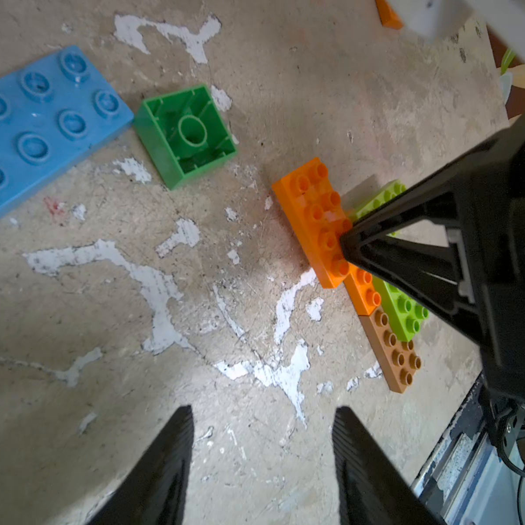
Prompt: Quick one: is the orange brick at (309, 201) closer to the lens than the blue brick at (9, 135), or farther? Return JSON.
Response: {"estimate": "farther"}

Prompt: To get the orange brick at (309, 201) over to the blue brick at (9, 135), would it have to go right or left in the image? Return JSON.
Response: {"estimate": "left"}

